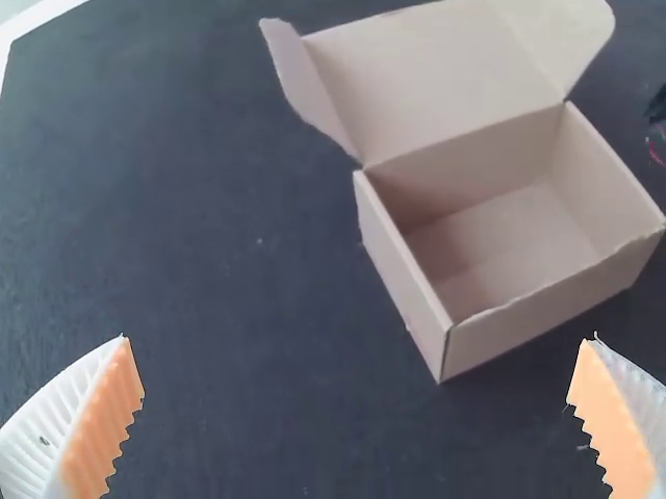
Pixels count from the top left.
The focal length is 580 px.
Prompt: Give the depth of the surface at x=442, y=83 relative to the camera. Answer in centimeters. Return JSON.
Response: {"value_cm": 38.7}

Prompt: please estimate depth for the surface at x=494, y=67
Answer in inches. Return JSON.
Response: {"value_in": 15.5}

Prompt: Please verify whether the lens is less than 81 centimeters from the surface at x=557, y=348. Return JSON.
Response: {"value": true}

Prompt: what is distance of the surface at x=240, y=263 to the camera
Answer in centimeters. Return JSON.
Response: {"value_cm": 43.8}

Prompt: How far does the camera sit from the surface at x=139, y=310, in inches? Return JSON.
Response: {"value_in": 16.6}

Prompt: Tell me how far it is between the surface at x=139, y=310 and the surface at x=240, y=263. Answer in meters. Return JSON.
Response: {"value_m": 0.090}

